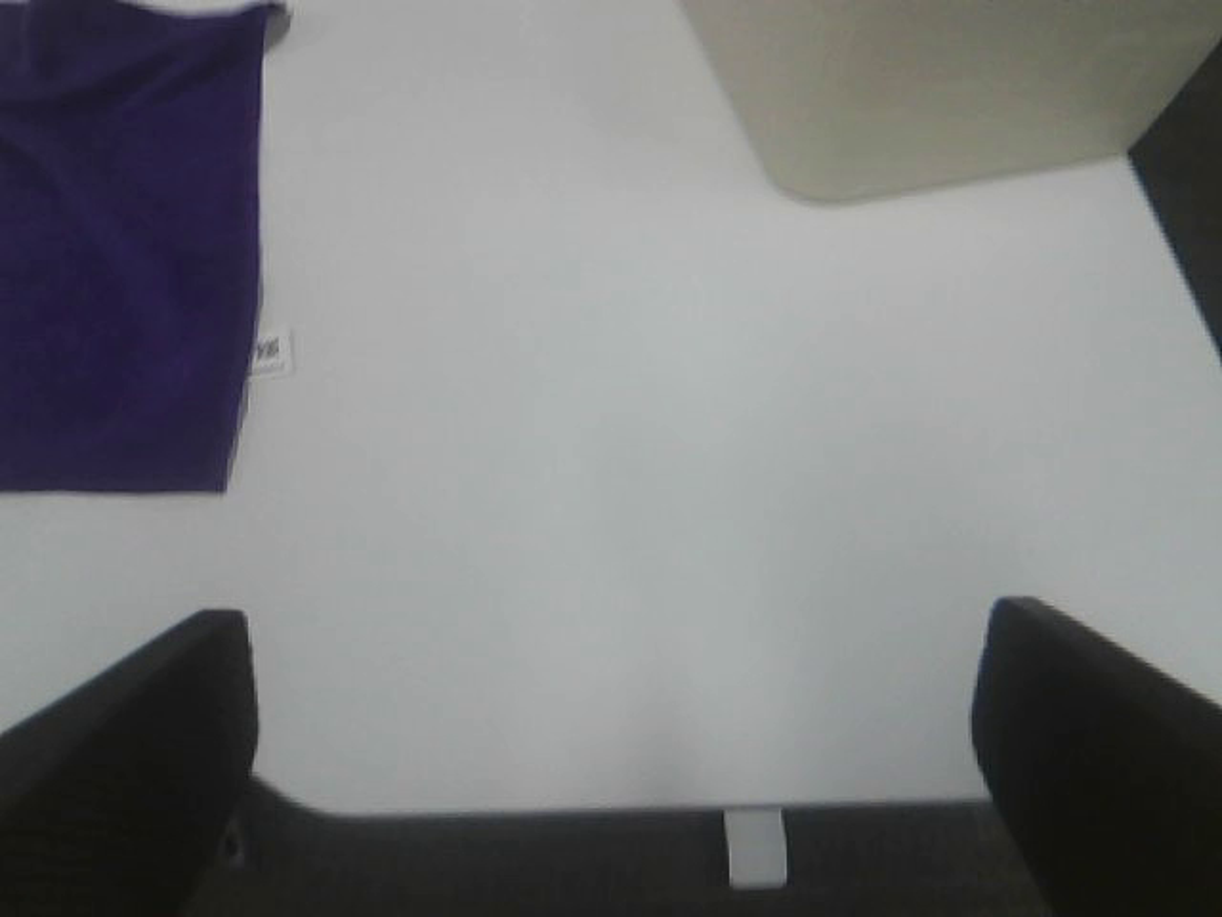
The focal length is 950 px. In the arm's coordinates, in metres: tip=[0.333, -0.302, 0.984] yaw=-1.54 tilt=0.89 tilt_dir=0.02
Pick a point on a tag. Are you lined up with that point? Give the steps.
Tag: at (270, 354)
Going straight down, the gripper lands at: (591, 869)
Offset right in the picture ≈ -0.143 m
Offset up in the picture ≈ 0.209 m
Picture right, in the arm's axes = (cos(yaw), sin(yaw)) = (cos(-1.54), sin(-1.54)) = (0.031, -1.000)
Picture up, in the arm's axes = (-sin(yaw), cos(yaw)) = (1.000, 0.031)
Move = offset right × picture right + offset up × picture up = -0.143 × (0.031, -1.000) + 0.209 × (1.000, 0.031) = (0.205, 0.149) m
Target = tip + move = (0.333, -0.302) + (0.205, 0.149) = (0.538, -0.153) m
Distance to move = √(0.205² + 0.149²) = 0.253 m
Lined up (within 0.02 m)? 0.253 ≥ 0.02, so no
